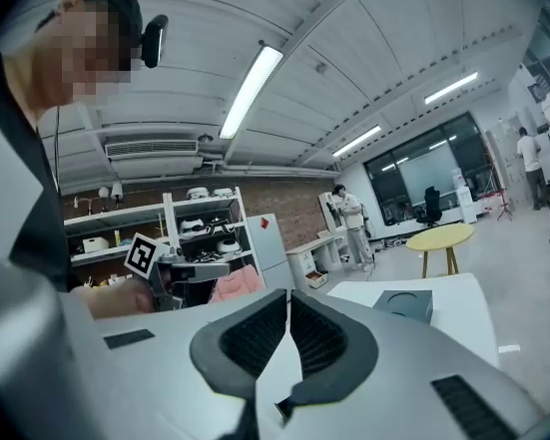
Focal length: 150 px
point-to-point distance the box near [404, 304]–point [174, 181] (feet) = 11
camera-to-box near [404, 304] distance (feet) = 1
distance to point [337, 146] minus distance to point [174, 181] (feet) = 3
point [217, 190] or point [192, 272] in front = point [192, 272]
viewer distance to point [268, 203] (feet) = 11
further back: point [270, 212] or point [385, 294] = point [270, 212]
